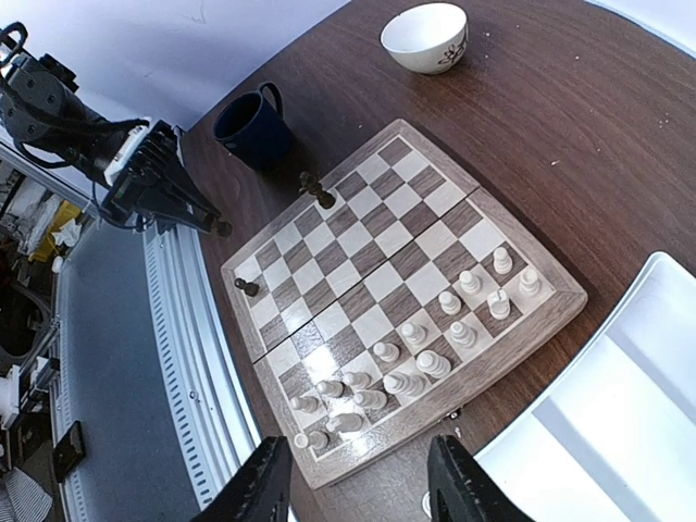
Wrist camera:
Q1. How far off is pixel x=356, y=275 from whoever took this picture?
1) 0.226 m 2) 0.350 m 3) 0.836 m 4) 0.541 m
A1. 2)

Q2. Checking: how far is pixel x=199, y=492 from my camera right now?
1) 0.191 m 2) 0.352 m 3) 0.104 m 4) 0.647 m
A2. 2)

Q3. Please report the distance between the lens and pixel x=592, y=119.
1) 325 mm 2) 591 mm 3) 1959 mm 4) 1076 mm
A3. 1)

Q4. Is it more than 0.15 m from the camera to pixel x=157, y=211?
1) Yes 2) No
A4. 1)

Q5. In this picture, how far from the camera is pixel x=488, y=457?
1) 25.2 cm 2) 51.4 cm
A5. 1)

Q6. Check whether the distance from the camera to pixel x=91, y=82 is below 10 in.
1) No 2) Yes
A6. 1)

